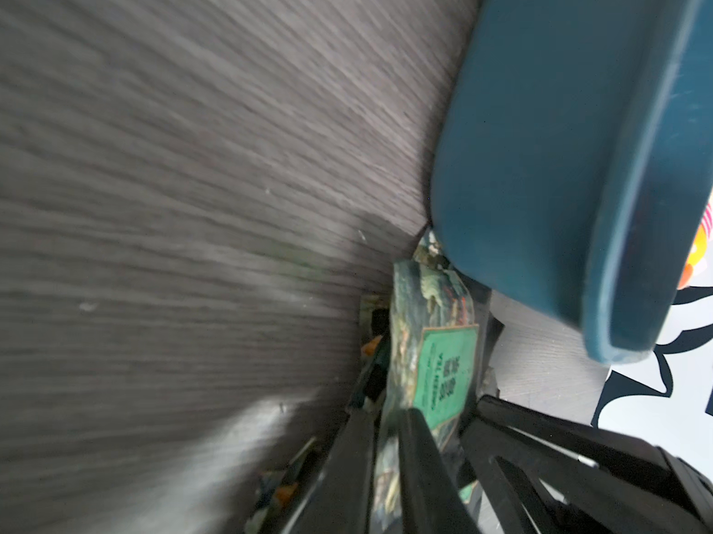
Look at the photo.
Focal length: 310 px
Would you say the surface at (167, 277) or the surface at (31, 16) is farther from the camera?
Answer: The surface at (167, 277).
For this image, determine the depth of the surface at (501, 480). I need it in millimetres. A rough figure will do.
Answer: 129 mm.
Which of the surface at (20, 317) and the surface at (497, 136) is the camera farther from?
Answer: The surface at (497, 136).
